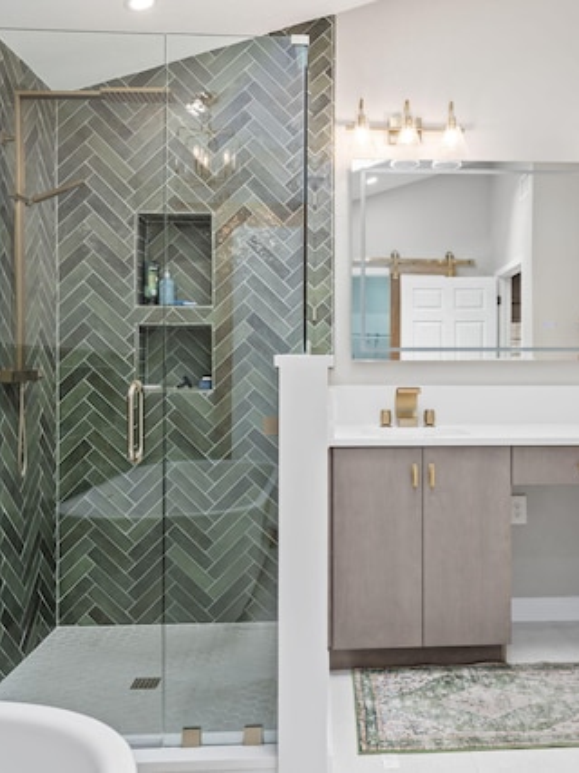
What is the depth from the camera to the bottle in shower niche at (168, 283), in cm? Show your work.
Edge pixels: (167, 265), (167, 305)
Physical size across the line of sight: about 10.7 cm
Apparent size = 305 - 265 = 40 px
Focal length: about 770 px
Depth = focal length * physical size / apparent size = 770 * 10.7 / 40 = 206.0 cm
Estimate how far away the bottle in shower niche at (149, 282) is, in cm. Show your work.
Edge pixels: (152, 261), (150, 304)
Physical size across the line of sight: about 11.6 cm
Apparent size = sqrt((152 - 150)^2 + (304 - 261)^2) = 43 px
Depth = focal length * physical size / apparent size = 770 * 11.6 / 43 = 207.7 cm
